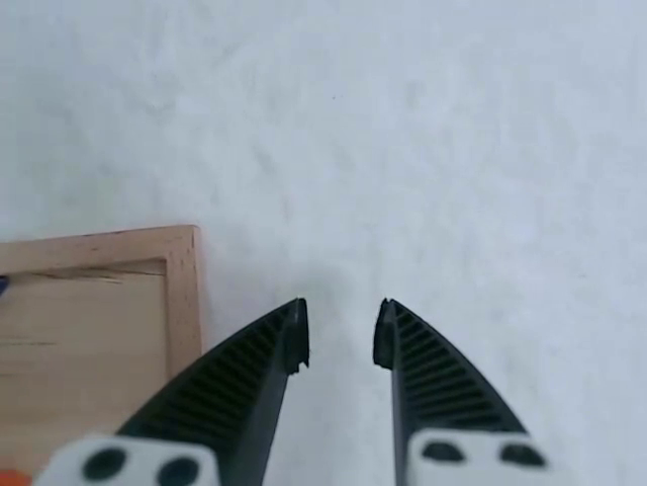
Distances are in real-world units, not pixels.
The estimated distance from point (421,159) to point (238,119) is 62 mm.
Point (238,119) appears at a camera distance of 150 mm.
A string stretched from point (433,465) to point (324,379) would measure 73 mm.
